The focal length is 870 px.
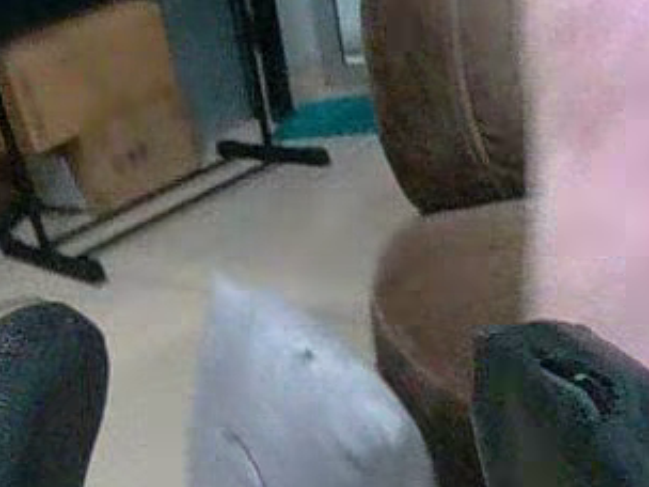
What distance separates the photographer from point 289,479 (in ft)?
1.53

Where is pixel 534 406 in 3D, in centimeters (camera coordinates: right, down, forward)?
(2.0, 1.6, 8.6)

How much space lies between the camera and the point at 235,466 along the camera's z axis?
0.50m

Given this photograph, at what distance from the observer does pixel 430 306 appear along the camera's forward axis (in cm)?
56.2

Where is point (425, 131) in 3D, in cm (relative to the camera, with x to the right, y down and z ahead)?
(7.3, -8.1, 65.6)

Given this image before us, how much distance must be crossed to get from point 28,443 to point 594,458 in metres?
0.05

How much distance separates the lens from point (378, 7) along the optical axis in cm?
64.9

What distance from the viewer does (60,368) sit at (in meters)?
0.08

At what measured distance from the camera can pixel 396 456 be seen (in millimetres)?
451

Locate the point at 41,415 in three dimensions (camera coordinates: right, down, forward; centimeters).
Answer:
(-2.4, 1.5, 7.1)

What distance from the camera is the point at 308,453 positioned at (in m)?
0.46

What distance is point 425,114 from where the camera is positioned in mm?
650

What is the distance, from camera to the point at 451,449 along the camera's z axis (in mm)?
517
